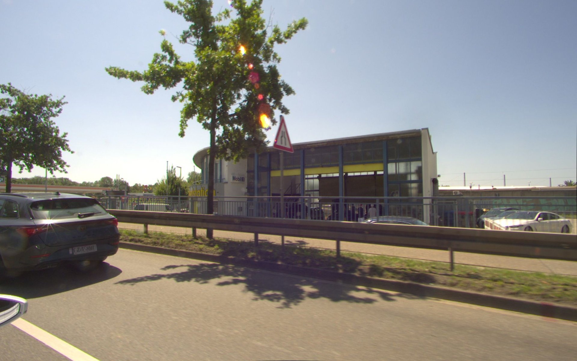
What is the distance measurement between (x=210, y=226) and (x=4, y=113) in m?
13.5

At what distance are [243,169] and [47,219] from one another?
2040 cm

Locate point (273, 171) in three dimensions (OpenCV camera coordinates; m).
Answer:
(-1.30, -1.13, 24.17)

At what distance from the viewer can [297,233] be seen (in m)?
5.87

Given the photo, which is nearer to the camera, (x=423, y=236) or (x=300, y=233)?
(x=423, y=236)

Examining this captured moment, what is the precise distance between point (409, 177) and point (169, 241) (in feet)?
52.3

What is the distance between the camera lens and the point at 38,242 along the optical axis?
14.7ft

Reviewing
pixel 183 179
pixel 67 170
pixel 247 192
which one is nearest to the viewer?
pixel 67 170

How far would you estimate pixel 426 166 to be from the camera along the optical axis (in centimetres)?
1838

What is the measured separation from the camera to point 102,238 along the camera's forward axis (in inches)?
202

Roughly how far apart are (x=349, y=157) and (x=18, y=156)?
730 inches

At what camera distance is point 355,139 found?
66.3 feet

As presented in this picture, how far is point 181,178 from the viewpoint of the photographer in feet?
128

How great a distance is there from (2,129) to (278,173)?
16138mm

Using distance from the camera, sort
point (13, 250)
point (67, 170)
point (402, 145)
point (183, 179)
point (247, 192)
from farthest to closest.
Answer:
point (183, 179) → point (247, 192) → point (402, 145) → point (67, 170) → point (13, 250)

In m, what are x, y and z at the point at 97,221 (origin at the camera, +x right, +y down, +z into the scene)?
(-3.32, 0.59, 5.11)

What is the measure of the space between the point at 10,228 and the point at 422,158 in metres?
19.1

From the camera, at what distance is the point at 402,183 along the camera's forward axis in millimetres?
19180

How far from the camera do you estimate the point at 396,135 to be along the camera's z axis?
18.8 meters

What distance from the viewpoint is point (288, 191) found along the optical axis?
2946cm

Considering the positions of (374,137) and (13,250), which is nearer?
(13,250)

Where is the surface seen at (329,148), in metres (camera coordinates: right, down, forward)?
(2.99, -2.68, 21.88)

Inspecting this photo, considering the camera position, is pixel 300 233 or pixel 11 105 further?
pixel 11 105
